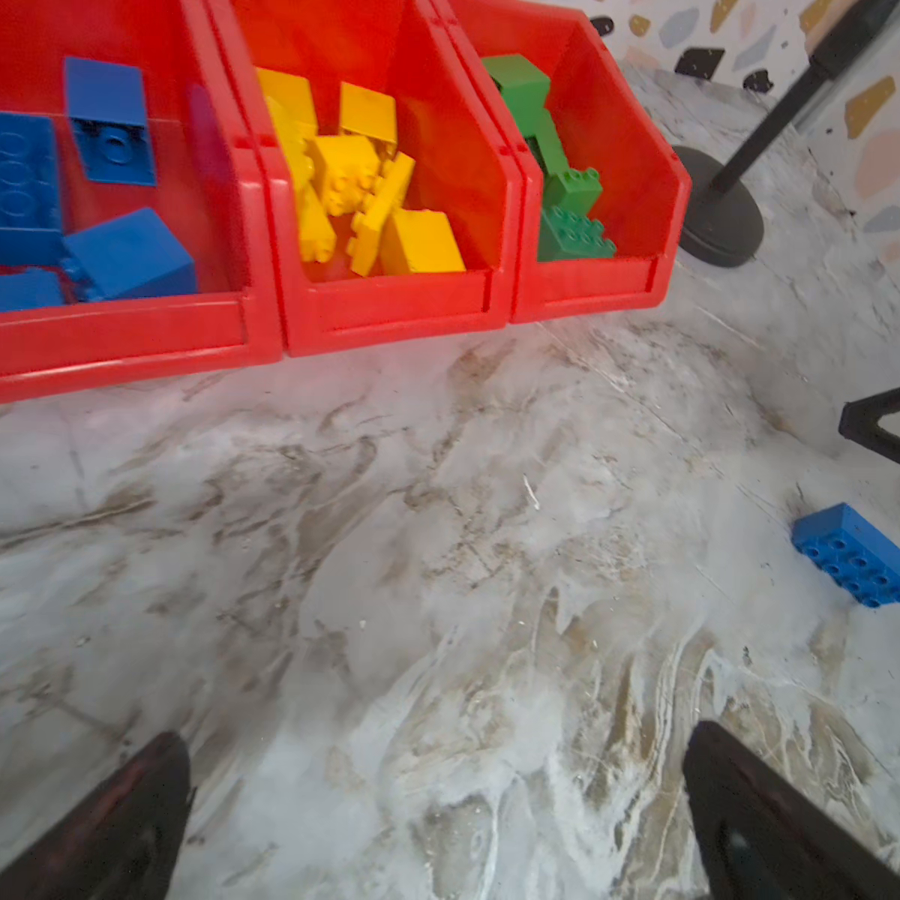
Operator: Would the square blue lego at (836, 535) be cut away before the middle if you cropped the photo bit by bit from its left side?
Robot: no
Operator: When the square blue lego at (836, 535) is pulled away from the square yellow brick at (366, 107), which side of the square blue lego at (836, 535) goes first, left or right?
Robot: right
